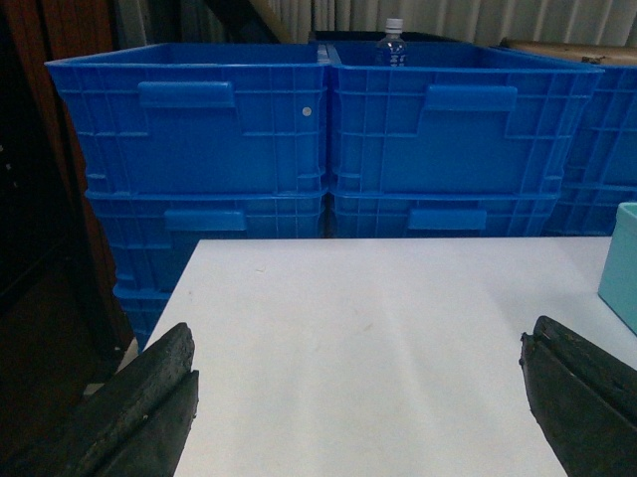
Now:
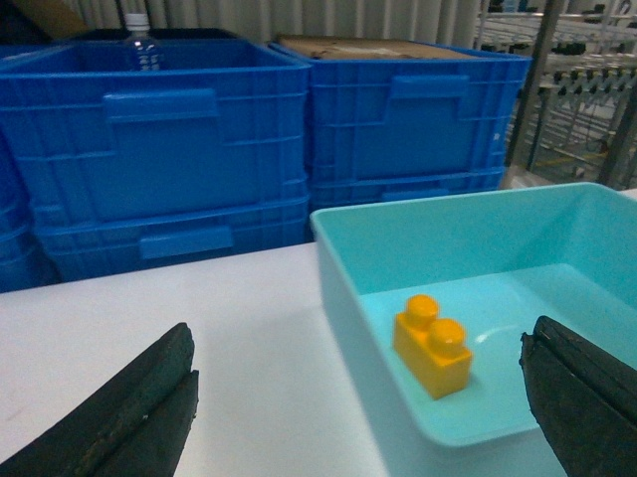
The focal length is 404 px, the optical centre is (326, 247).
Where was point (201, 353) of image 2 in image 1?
[497, 311]
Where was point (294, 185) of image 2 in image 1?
[551, 181]
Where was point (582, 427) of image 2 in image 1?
on the gripper
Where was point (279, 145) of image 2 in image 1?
[551, 142]
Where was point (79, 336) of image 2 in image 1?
[381, 281]
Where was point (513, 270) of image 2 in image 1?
out of view
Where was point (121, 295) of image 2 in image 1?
[401, 256]
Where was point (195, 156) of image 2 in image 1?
[477, 144]
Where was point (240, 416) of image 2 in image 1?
hidden
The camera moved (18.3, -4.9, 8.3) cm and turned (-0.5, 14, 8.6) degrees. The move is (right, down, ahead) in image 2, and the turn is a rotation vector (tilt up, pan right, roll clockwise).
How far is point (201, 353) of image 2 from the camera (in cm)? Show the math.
Same point in image 1: (497, 311)
Lens distortion: small
Without the rotation = (497, 311) rotated by (0.5, -14, -8.6) degrees = (396, 286)
Disparity in x = 396 − 201 = 195 px
Pixels from centre = 396 − 326 = 70 px
Depth = (focal length × move right − pixels from centre × move ahead) / disparity = (404 × 18.3 − 70 × 8.3) / 195 = (7393.2 − 581) / 195 = 6812.2 / 195 = 34.9 cm
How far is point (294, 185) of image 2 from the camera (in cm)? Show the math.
Same point in image 1: (551, 181)
Lens distortion: small
Without the rotation = (551, 181) rotated by (0.5, -14, -8.6) degrees = (425, 161)
Disparity in x = 425 − 294 = 131 px
Pixels from centre = 425 − 326 = 99 px
Depth = (focal length × move right − pixels from centre × move ahead) / disparity = (404 × 18.3 − 99 × 8.3) / 131 = (7393.2 − 821.7) / 131 = 6571.5 / 131 = 50.2 cm
